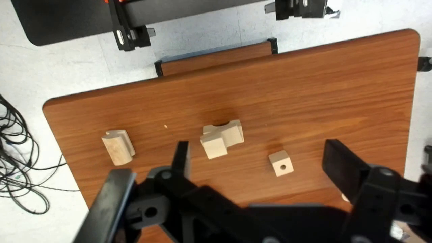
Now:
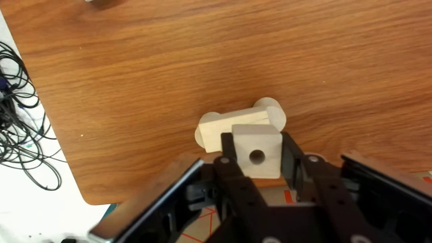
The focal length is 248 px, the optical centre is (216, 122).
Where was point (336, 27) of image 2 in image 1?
[248, 168]
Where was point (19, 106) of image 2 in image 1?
[6, 142]
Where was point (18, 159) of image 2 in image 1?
[6, 189]
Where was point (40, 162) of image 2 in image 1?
[28, 190]
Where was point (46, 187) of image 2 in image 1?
[34, 212]
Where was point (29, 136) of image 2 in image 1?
[17, 168]
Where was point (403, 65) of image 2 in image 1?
[281, 183]
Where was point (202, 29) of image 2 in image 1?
hidden
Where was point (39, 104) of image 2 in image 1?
[28, 141]
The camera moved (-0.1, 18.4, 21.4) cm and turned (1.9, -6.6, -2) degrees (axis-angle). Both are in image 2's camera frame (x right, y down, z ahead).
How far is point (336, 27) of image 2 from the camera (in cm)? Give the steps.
In image 1: (248, 168)
Lens distortion: small
Corrected for the turn = (248, 168) rotated by (-1.9, 6.6, 2) degrees = (276, 179)
Disparity in y = 179 - 27 = 152 px
Pixels from centre = 179 - 122 = 57 px
Depth = (focal length * move down - pixels from centre * move ahead) / disparity = (248 * 18.4 - 57 * 21.4) / 152 = (4563.2 - 1219.8) / 152 = 3343.4 / 152 = 22.0 cm
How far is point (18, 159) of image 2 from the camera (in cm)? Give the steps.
In image 1: (6, 189)
Lens distortion: small
Corrected for the turn = (6, 189) rotated by (-1.9, 6.6, 2) degrees = (47, 185)
Disparity in x = 47 - 18 = 29 px
Pixels from centre = 47 - 216 = -169 px
Depth = (focal length * move right - pixels from centre * move ahead) / disparity = (248 * (-0.1) - (-169) * 21.4) / 29 = (-24.8 - (-3616.6)) / 29 = 3591.8 / 29 = 123.9 cm
